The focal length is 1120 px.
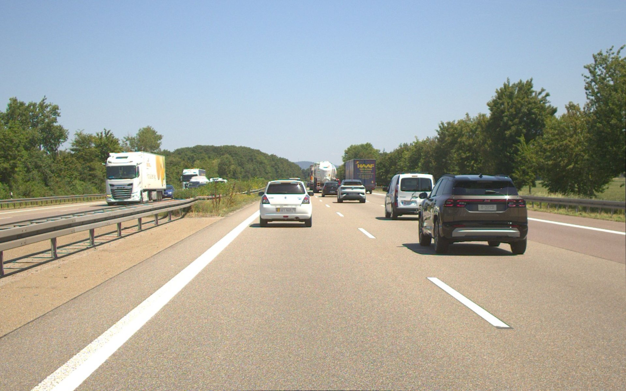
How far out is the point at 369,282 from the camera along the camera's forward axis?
16.8 metres

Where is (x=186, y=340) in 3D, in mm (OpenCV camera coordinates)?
(-1181, 1410, 10633)

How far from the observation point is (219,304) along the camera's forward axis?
45.1 feet

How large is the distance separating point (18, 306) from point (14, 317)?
1.17m

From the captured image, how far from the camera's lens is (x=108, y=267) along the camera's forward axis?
62.1 feet

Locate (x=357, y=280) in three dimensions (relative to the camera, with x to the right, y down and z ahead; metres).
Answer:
(0.72, 1.35, 17.14)

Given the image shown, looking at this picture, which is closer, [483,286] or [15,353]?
[15,353]

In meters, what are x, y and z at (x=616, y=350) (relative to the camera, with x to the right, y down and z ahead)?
(2.80, 1.45, 10.26)

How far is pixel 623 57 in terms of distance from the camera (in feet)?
210

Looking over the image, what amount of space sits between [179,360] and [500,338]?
3.23m

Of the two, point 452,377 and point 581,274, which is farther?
point 581,274

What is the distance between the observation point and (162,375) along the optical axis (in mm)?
8709

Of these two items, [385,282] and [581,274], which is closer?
[385,282]

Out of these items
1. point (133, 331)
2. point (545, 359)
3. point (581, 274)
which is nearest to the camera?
point (545, 359)

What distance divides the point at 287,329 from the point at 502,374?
3124 millimetres

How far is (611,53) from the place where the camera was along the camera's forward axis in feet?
202

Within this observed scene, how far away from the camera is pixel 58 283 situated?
16142 mm

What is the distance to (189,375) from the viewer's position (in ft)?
28.6

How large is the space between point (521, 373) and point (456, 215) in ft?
42.5

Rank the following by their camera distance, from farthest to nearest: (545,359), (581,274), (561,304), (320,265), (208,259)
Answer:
(208,259) > (320,265) > (581,274) > (561,304) > (545,359)

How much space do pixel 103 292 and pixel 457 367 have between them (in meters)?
7.08

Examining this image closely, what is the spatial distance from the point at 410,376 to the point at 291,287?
7.26 m

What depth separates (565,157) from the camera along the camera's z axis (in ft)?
234
